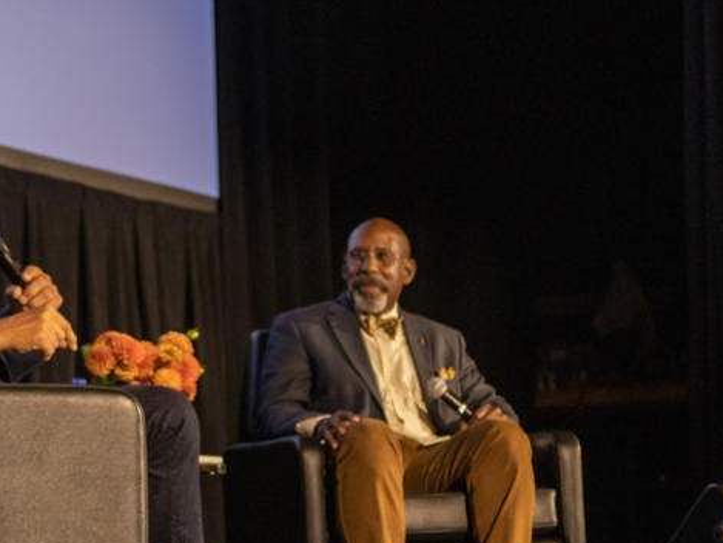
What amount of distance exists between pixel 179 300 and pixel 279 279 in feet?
1.48

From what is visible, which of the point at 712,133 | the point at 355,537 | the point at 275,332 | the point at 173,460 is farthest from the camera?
the point at 712,133

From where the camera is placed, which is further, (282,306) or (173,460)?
(282,306)

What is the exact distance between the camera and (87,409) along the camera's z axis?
2.29m

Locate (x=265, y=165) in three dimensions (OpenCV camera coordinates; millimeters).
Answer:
(-354, -390, 5147)

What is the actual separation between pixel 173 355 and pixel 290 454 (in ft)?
1.18

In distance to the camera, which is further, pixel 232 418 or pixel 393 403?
pixel 232 418

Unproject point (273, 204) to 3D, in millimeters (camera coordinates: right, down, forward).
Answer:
(-327, -249, 5164)

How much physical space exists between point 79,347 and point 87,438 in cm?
214

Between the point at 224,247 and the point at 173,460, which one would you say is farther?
the point at 224,247

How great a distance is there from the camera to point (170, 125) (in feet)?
16.2

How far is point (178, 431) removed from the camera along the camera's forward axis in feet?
8.14

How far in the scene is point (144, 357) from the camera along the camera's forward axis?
3159 mm

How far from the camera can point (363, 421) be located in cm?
313

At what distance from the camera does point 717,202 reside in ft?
15.0

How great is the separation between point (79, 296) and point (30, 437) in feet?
7.53

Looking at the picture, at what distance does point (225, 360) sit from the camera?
4956 mm

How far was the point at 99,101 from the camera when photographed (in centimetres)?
461

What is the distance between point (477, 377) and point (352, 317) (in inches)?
15.1

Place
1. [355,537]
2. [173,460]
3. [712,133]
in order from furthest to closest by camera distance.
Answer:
[712,133], [355,537], [173,460]

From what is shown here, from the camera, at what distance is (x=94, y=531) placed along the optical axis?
88.7 inches

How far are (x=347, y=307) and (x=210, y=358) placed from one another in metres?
1.24

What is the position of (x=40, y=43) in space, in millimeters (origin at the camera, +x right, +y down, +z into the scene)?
(-1010, -717, 4350)
